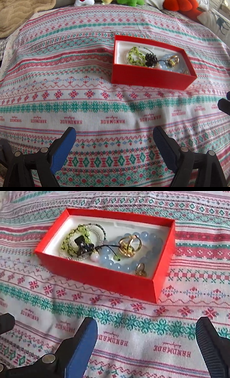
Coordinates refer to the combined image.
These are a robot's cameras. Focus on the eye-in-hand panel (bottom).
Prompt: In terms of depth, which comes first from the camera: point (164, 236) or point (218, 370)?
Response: Point (218, 370)

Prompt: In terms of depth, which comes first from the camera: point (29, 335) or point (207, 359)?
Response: Point (207, 359)

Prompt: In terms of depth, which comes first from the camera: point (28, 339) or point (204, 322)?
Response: Point (204, 322)

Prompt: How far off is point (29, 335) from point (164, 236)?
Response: 22.8 cm

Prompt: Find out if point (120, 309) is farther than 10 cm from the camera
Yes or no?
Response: Yes

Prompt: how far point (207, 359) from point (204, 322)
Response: 2.2 cm

